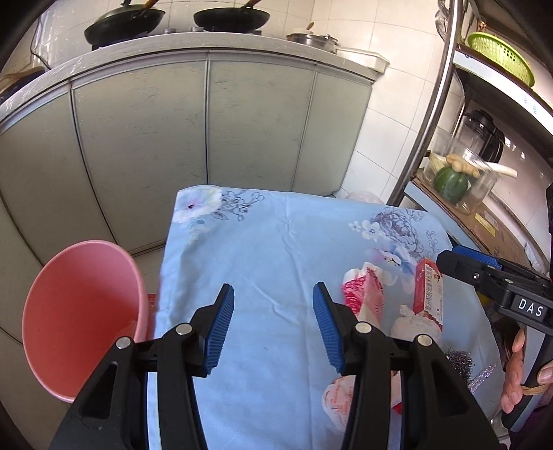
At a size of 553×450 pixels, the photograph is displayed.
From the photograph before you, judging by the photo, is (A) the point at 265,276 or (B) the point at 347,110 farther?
(B) the point at 347,110

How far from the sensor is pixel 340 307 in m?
0.094

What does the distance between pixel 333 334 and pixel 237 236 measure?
8.61 inches

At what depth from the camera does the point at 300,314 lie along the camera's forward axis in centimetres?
21.9

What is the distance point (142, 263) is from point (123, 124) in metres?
0.535

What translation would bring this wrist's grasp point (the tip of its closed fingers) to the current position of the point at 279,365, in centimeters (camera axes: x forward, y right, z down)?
(4.6, 0.4, 9.0)

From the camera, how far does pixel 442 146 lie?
1.211 feet

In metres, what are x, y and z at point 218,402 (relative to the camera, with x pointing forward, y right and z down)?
(0.141, -0.050, 0.148)

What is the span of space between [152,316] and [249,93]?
2.139 ft

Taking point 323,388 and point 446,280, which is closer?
point 323,388

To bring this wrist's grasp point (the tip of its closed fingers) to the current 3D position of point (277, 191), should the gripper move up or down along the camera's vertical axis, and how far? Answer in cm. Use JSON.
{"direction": "up", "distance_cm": 10.4}

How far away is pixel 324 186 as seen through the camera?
1114 millimetres

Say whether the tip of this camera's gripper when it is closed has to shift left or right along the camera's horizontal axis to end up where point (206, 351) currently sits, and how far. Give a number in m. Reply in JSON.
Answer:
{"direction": "left", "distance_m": 0.026}

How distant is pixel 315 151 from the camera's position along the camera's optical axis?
0.900 meters

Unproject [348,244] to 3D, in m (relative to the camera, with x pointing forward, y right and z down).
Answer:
(0.306, 0.110, 0.014)

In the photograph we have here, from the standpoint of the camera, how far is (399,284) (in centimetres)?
26.5

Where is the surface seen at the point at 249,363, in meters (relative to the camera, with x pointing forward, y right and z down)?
(0.174, -0.025, 0.121)

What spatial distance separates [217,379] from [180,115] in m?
0.626

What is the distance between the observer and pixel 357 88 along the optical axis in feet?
2.424

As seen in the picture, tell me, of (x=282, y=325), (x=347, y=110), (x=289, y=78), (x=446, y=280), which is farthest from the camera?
(x=347, y=110)

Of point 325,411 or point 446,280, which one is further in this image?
point 446,280

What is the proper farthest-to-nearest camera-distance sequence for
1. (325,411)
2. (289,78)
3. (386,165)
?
1. (386,165)
2. (289,78)
3. (325,411)

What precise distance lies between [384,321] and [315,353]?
10.0 centimetres

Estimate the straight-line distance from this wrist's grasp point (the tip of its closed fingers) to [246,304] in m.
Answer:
0.102

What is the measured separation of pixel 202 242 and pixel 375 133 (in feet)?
3.247

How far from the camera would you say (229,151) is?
2.224ft

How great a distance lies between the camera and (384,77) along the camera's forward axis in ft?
2.254
